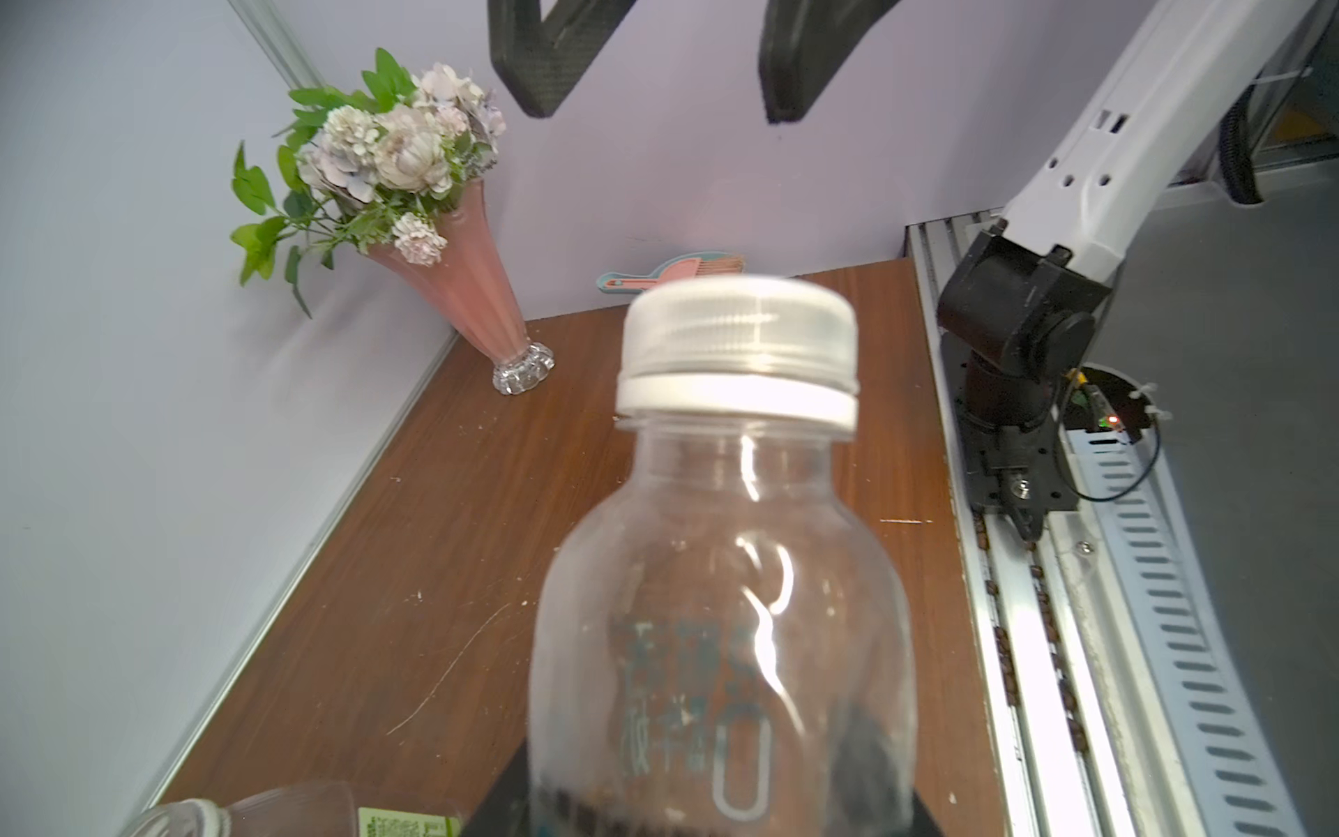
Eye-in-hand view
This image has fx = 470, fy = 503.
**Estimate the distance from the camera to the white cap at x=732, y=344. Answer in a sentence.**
Along the camera's viewing axis, the white cap at x=732, y=344 is 61 mm out.

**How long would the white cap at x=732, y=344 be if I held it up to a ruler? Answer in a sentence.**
The maximum extent of the white cap at x=732, y=344 is roughly 34 mm.

